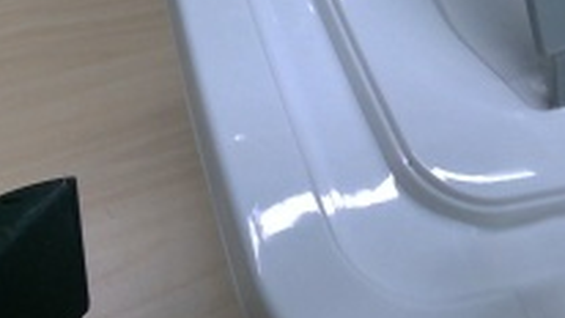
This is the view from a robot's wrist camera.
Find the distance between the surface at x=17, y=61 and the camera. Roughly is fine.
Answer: Approximately 30 centimeters
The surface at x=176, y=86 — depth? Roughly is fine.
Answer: Approximately 30 centimeters
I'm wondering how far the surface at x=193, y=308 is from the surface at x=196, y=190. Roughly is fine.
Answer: Approximately 5 centimeters
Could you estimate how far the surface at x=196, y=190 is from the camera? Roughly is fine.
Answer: Approximately 26 centimeters
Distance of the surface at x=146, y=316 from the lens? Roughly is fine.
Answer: Approximately 23 centimeters
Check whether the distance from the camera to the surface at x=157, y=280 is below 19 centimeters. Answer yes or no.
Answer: No
